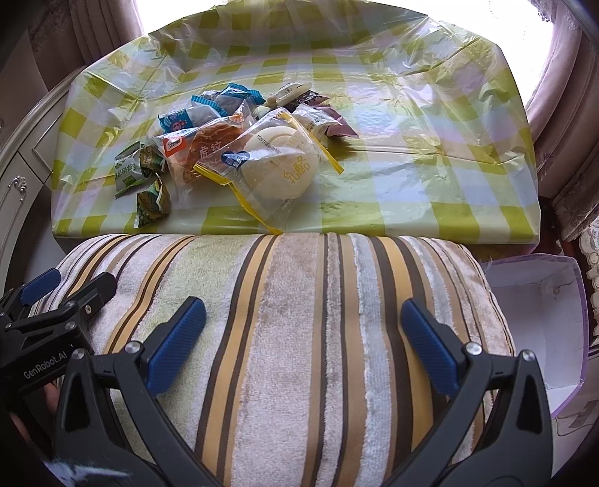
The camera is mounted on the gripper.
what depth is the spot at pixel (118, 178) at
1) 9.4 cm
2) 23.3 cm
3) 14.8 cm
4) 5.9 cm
2)

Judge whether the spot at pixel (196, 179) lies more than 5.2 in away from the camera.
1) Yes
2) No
1)

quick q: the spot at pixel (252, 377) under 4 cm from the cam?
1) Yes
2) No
2)

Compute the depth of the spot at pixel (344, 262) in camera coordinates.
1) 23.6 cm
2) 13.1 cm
2)

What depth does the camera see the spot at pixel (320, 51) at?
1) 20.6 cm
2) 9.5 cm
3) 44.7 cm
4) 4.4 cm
3)

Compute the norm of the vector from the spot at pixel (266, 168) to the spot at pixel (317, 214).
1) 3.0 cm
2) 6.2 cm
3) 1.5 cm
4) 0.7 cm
2)

